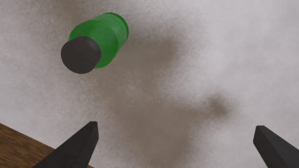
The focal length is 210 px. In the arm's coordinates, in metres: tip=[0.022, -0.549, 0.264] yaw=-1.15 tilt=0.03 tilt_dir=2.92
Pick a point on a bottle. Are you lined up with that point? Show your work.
Bottle: at (94, 43)
Spot straight below the gripper: (170, 47)
Gap right in the image ~ -0.067 m
Gap up in the image ~ 0.031 m
Image right, in the arm's axes = (cos(yaw), sin(yaw)) = (cos(-1.15), sin(-1.15)) = (0.408, -0.913)
Image up, in the arm's axes = (-sin(yaw), cos(yaw)) = (0.913, 0.408)
Move = gap right * image right + gap up * image up = -0.067 * (0.408, -0.913) + 0.031 * (0.913, 0.408) = (0.001, 0.074) m
New position = tip + move = (0.022, -0.549) + (0.001, 0.074) = (0.023, -0.475) m
Distance to move = sqrt(0.001**2 + 0.074**2) = 0.074 m
Lined up (within 0.02 m)? 0.074 >= 0.02, so no
